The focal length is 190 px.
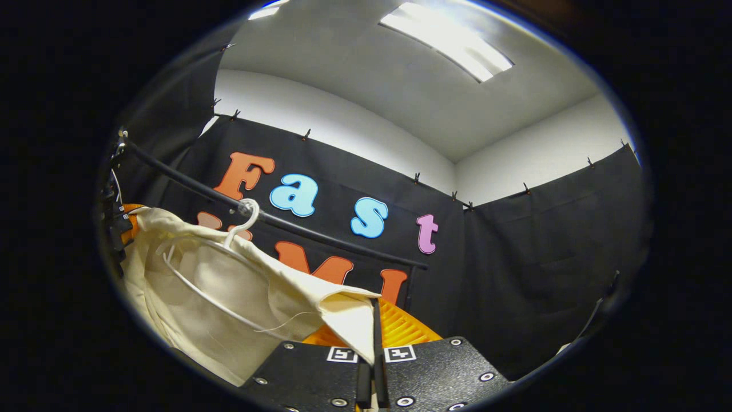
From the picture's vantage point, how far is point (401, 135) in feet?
6.567

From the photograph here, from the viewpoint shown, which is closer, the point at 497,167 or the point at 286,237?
the point at 286,237

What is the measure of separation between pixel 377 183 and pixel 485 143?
1811mm

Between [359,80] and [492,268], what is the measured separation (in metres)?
2.273

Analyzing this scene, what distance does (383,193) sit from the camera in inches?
43.59

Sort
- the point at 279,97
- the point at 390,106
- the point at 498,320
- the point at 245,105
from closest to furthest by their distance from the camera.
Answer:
1. the point at 498,320
2. the point at 245,105
3. the point at 279,97
4. the point at 390,106

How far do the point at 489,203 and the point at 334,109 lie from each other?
1.815m

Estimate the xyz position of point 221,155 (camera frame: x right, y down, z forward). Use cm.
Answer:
(-84.3, -36.1, 76.0)

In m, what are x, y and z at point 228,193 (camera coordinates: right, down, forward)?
(-0.708, -0.096, 0.732)

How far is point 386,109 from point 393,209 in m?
1.529

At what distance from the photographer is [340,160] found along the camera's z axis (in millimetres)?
1059

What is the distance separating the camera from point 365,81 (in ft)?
4.913

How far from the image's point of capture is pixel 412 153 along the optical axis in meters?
2.011

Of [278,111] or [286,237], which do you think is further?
[278,111]

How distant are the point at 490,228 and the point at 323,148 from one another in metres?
1.292

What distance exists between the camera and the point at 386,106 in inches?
70.31

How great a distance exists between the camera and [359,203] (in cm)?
102.1

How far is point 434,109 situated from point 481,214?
55.41 inches

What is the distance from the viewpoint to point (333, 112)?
5.425ft

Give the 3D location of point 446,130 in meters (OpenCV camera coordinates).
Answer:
(0.972, -1.104, 1.892)

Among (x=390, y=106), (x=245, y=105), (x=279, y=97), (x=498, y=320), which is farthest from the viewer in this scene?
(x=390, y=106)

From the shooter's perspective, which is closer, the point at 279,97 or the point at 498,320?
the point at 498,320

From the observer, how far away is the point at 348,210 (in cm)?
98.7
